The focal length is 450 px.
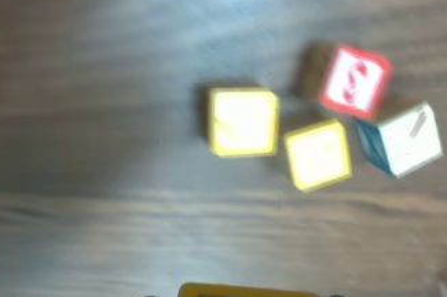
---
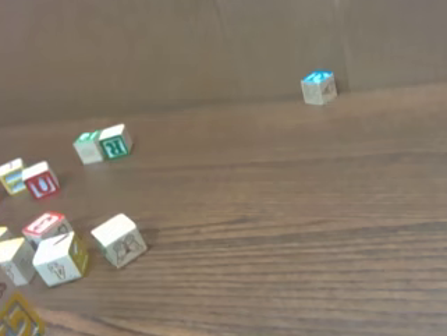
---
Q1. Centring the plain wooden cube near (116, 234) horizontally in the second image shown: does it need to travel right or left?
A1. right

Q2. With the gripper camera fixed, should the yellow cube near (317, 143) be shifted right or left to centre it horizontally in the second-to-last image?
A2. left

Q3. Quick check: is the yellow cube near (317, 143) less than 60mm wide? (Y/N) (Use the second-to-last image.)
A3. Y

